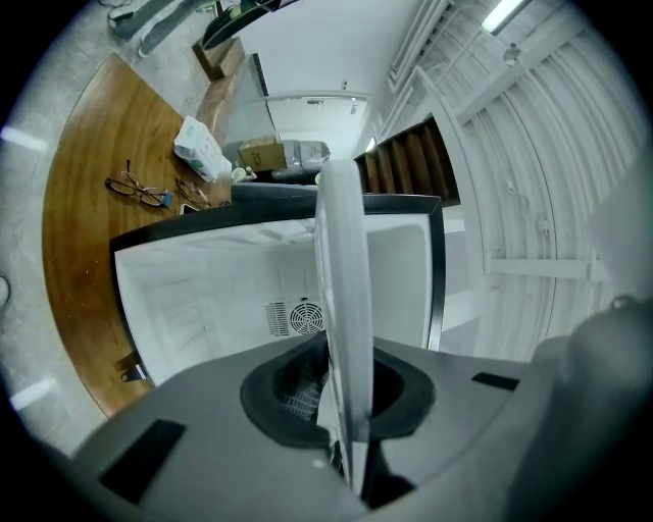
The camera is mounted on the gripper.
Say the depth of point (x=355, y=116). Report lengths in meters.
Answer:
Roughly 3.01 metres.
Point (x=359, y=127) farther than point (x=383, y=169) by, in meters?
Answer:
Roughly 1.09 metres.
distance from camera to point (x=409, y=177), in meters?
Answer:
Roughly 2.09 metres.
What's the distance from my viewpoint to point (x=252, y=164), in meters?
Answer:
Roughly 1.64 metres.
Which sits further from the lens, point (x=368, y=176) or point (x=422, y=186)?
Answer:
Point (x=368, y=176).
What's the 3D distance point (x=409, y=177) to point (x=355, y=116), in meters?
Answer:
Roughly 2.53 metres.
